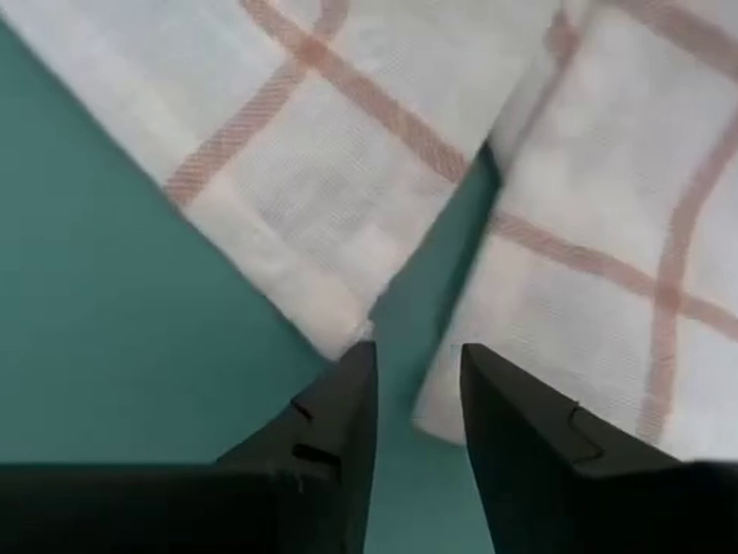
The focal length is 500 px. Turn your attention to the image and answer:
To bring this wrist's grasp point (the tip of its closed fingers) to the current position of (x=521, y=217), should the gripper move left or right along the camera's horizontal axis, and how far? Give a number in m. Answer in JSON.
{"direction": "right", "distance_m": 0.030}

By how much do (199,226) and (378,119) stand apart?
0.052 metres

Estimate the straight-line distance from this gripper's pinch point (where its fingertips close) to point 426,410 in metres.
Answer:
0.023

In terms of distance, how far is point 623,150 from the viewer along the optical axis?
13.8cm

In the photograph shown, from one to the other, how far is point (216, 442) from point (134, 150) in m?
0.073

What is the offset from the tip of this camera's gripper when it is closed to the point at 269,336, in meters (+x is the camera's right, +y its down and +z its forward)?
(-0.035, -0.004, 0.016)

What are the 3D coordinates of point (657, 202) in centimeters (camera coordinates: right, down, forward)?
(8.1, -2.1, 13.9)

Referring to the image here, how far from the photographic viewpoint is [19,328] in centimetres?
11.3

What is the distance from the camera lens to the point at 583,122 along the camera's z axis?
0.136m

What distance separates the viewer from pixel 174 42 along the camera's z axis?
121 millimetres

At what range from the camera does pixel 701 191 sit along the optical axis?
0.141 meters

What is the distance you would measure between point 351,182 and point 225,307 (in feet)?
0.145

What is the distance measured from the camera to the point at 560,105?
5.30 inches

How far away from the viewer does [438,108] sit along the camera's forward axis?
0.421ft

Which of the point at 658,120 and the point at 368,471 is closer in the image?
the point at 368,471

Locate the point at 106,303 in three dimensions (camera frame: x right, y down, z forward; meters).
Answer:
(-0.063, 0.006, 0.118)

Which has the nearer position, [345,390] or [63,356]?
[345,390]

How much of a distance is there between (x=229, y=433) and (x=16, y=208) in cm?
7.3

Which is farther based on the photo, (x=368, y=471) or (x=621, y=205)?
(x=621, y=205)

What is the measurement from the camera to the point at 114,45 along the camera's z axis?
4.70 inches

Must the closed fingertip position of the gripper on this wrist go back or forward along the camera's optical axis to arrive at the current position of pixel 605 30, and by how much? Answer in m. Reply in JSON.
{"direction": "forward", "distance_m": 0.029}

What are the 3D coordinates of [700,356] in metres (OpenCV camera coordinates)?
(0.092, 0.022, 0.137)

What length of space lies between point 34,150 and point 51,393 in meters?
0.058

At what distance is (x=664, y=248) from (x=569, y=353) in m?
0.041

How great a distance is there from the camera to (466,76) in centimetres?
13.0
